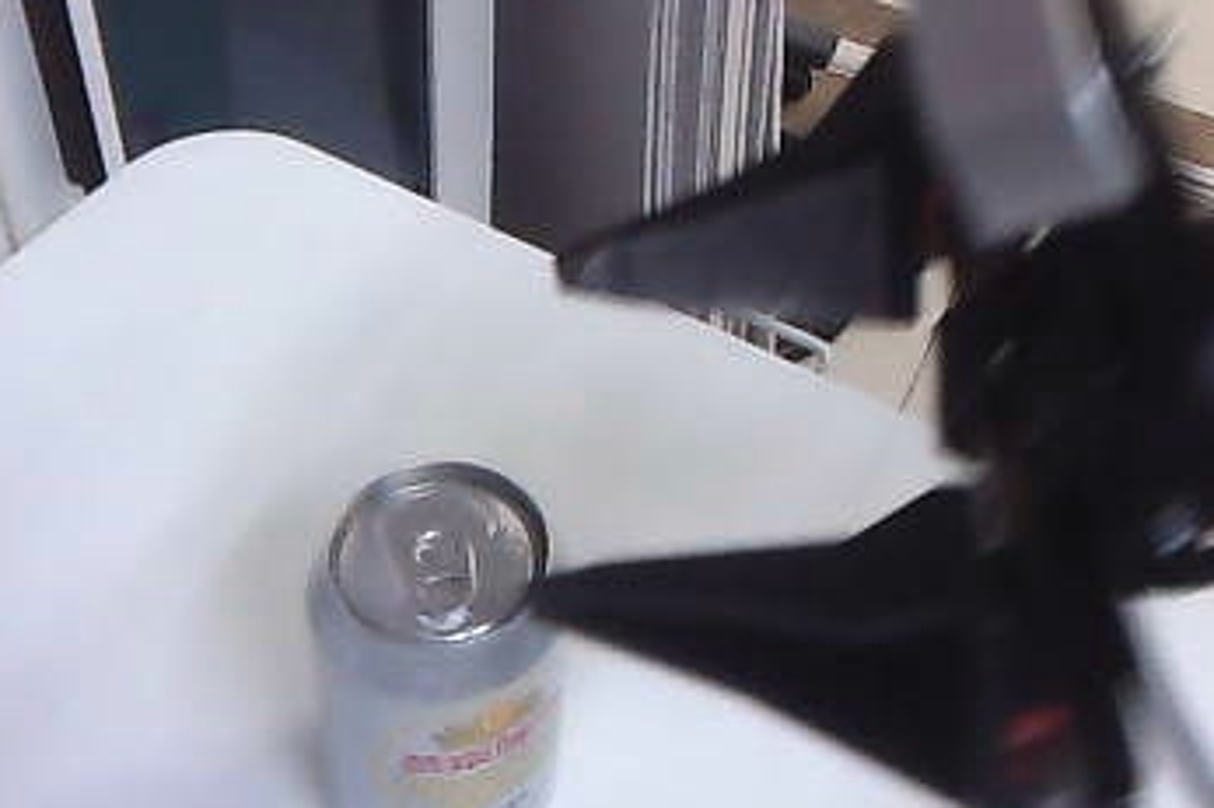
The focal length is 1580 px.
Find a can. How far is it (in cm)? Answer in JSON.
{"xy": [442, 697], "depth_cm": 37.8}
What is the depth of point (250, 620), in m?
0.49
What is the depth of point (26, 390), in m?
0.54
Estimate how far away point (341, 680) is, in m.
0.39
